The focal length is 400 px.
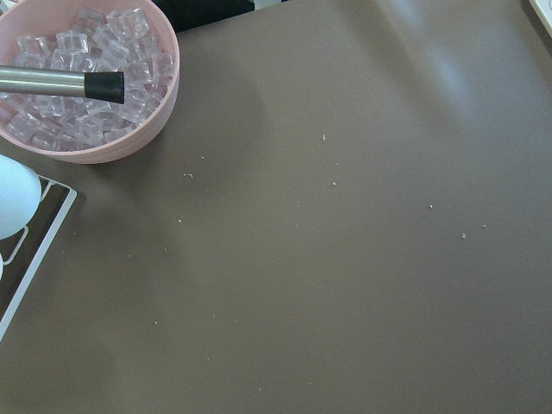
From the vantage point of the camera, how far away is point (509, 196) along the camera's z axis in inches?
18.37

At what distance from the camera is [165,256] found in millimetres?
432

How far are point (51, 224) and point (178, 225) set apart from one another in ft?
0.440

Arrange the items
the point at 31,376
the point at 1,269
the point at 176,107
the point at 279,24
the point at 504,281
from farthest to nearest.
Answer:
1. the point at 279,24
2. the point at 176,107
3. the point at 504,281
4. the point at 31,376
5. the point at 1,269

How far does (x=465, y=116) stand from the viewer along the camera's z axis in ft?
1.617

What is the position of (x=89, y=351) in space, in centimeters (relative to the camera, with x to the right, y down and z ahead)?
(-18.8, 14.3, 40.3)

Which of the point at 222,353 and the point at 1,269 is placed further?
the point at 222,353

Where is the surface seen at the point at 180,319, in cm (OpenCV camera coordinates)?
(-9.9, 11.4, 41.5)

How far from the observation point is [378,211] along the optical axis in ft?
1.493

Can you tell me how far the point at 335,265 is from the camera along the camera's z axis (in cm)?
43.7

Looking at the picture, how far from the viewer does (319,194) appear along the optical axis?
18.04 inches

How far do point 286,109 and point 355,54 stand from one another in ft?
0.394

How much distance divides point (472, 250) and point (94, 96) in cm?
42.9

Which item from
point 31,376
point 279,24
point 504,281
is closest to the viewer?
point 31,376

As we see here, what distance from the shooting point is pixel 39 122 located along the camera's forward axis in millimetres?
401

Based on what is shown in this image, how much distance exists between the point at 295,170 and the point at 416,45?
0.237m

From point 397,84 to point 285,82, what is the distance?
14.0 centimetres

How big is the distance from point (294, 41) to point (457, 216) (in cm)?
29.4

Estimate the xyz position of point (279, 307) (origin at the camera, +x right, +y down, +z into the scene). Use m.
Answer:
(0.003, 0.103, 0.422)

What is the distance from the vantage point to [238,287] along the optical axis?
0.426m

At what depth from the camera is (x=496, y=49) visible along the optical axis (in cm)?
52.2

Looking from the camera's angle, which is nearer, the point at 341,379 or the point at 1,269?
the point at 1,269

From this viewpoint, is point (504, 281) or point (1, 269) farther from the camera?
point (504, 281)
